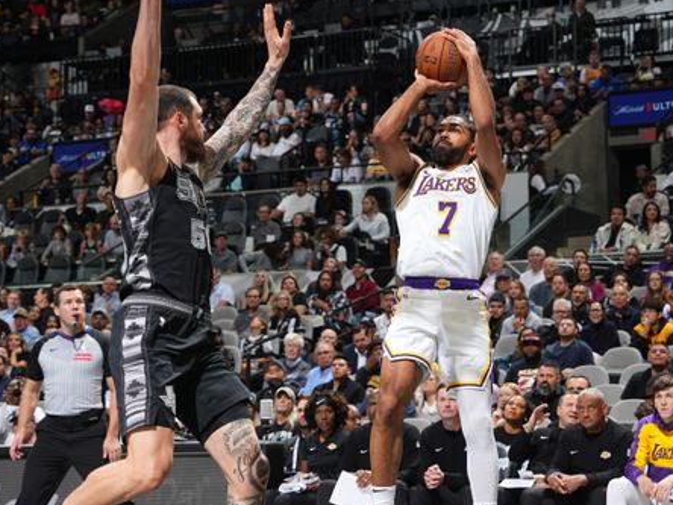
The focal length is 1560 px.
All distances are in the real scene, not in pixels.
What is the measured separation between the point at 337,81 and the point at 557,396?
1481 cm

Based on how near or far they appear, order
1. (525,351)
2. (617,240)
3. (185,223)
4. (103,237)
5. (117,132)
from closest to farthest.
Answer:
(185,223) < (525,351) < (617,240) < (103,237) < (117,132)

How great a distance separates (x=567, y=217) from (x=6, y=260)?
8.48 meters

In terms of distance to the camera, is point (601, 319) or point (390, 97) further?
point (390, 97)

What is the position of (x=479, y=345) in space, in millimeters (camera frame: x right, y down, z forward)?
(705, 455, 7643)

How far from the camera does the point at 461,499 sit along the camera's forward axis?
11.6 m

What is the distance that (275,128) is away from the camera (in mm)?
25895

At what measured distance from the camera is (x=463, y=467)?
11.9 m

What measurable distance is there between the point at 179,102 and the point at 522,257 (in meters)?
14.0

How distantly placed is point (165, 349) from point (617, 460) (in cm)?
566

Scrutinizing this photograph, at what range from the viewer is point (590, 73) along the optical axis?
25.0 m

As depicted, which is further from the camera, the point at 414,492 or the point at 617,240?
the point at 617,240

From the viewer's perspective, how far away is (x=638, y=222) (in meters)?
19.5

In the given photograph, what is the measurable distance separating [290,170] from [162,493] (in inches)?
469

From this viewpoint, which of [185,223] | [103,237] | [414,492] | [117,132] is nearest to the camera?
[185,223]

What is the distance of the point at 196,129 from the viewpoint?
22.4 ft

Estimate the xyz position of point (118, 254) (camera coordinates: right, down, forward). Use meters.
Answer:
(-3.15, 0.02, 22.76)

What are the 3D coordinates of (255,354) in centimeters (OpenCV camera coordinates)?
(-91, 114, 1748)

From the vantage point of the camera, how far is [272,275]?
2046 centimetres

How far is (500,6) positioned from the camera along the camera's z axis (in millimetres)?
28710

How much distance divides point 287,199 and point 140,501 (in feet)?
35.1

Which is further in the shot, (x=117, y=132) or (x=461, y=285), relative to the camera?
(x=117, y=132)

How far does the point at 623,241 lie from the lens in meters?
19.2
